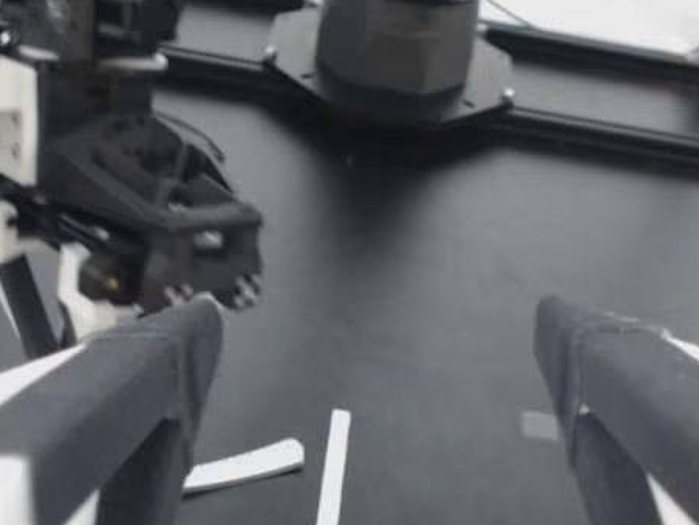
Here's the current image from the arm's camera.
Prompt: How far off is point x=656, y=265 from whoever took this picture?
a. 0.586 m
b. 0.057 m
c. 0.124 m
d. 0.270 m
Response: a. 0.586 m

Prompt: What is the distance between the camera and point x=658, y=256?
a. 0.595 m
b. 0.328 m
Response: a. 0.595 m

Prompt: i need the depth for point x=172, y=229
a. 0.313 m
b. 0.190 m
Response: a. 0.313 m

